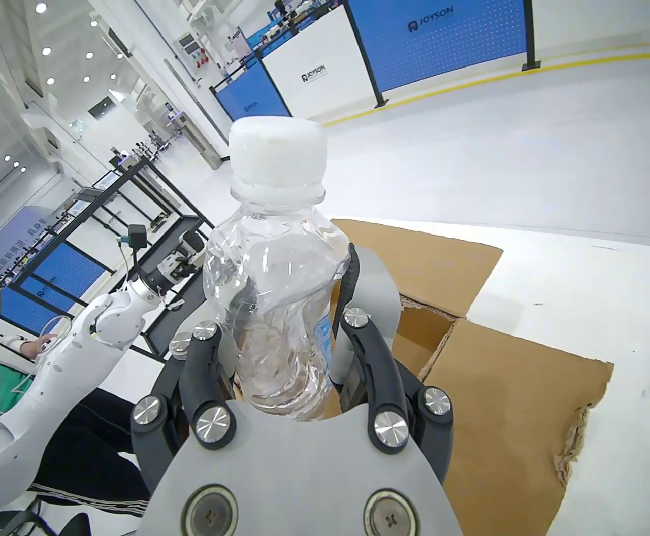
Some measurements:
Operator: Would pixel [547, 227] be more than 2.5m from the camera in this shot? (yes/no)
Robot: no
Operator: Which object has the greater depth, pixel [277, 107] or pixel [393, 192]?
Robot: pixel [277, 107]
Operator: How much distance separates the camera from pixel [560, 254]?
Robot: 0.37m
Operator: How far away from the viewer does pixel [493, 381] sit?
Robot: 0.21m
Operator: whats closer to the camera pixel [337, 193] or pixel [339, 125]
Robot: pixel [337, 193]
